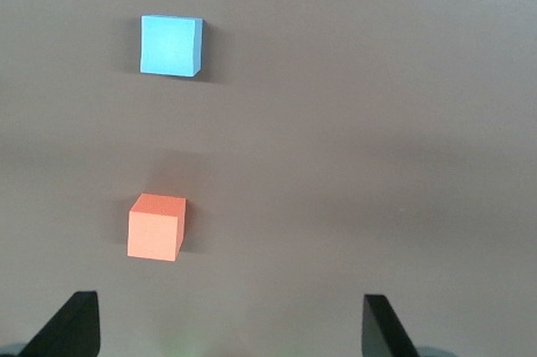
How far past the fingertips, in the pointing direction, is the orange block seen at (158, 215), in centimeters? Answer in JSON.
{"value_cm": 37.7}
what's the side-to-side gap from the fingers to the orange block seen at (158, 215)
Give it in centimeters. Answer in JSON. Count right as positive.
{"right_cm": -11.6}
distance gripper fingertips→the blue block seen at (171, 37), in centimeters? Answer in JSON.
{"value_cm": 37.4}
